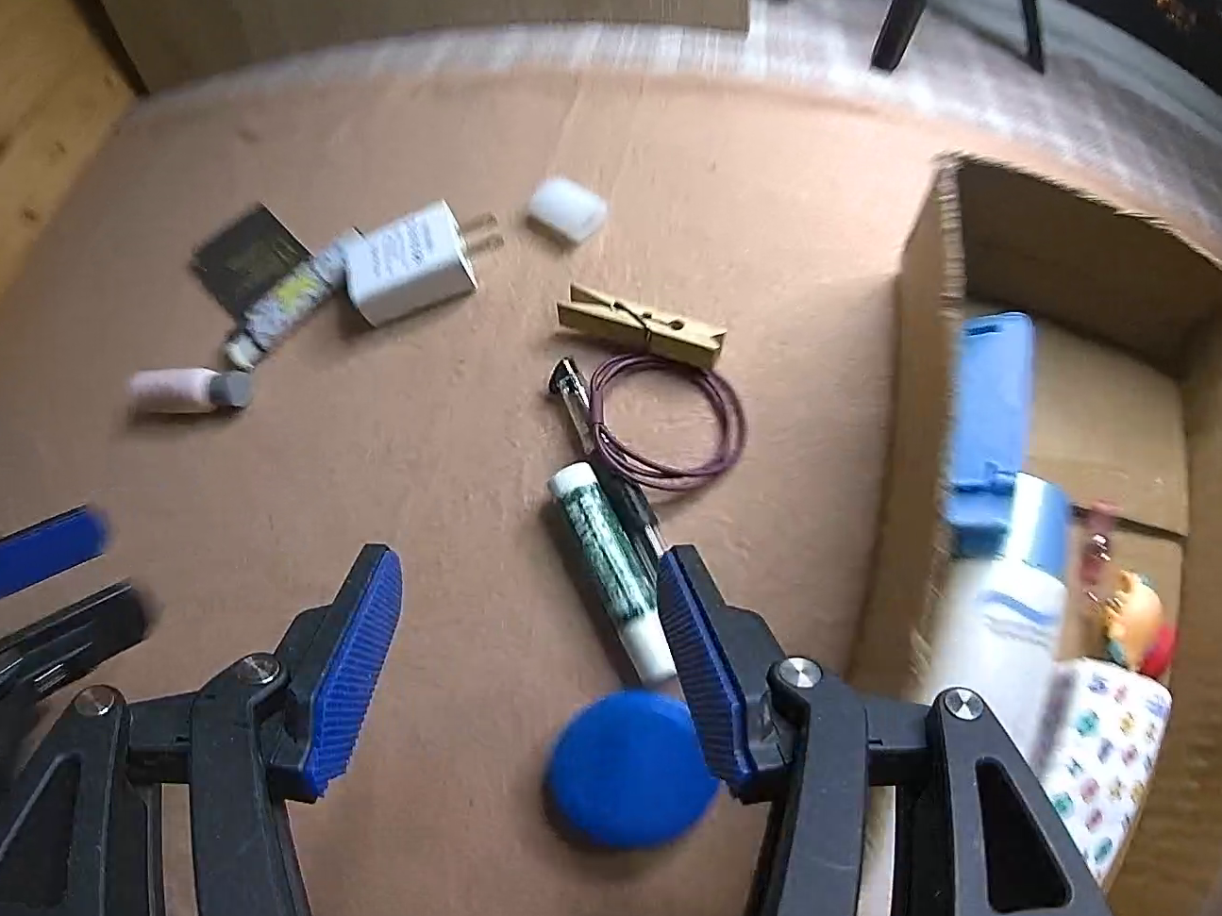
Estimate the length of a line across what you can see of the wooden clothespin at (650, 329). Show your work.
True size ≈ 5.9 cm
Edge pixels: (559, 303), (720, 350)
Size in pixels = √((720 − 559)² + (350 − 303)²) = 168 px
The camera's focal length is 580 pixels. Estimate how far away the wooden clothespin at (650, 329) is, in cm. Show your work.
Depth = focal length × true size / size in pixels = 580 × 5.9 / 168 = 20.4 cm
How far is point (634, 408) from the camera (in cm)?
19.7
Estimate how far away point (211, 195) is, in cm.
31.6
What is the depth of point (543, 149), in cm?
25.5
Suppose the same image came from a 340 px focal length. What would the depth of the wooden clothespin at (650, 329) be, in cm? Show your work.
Depth = focal length × true size / size in pixels = 340 × 5.9 / 168 = 11.9 cm
